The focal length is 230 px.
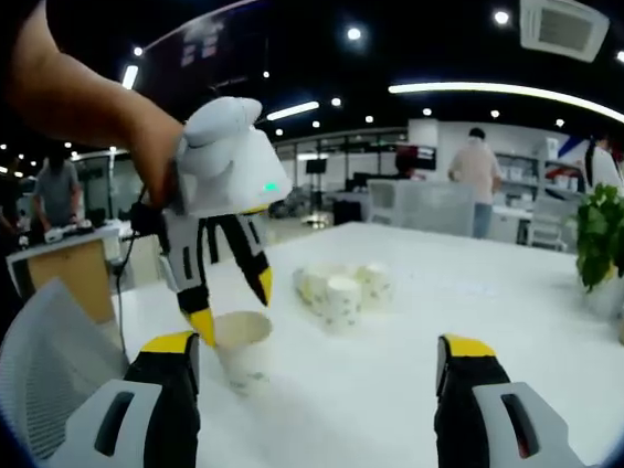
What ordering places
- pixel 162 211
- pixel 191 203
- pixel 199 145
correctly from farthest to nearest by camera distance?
pixel 162 211 → pixel 191 203 → pixel 199 145

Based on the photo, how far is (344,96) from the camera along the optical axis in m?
4.086

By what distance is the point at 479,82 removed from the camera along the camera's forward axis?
228.0cm

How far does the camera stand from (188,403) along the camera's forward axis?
63mm

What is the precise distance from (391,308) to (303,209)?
5249 millimetres

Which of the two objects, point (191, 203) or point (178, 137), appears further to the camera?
point (178, 137)

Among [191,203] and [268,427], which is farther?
[268,427]

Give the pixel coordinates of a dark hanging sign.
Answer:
[215, 38]

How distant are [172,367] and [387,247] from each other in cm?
83.8

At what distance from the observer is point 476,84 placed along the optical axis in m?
2.313

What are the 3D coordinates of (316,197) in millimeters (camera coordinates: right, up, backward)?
(104, 866, -5446)

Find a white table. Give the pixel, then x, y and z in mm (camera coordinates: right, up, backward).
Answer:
(482,331), at (298, -172, -305)

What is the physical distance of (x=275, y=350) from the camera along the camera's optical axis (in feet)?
1.038

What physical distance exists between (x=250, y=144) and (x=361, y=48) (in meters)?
3.348

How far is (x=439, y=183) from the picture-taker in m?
1.069

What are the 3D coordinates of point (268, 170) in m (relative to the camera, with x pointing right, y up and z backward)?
(-0.027, 0.040, -0.143)

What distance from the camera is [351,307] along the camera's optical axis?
34.1cm

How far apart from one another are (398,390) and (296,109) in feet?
16.408

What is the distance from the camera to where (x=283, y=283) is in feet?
1.829
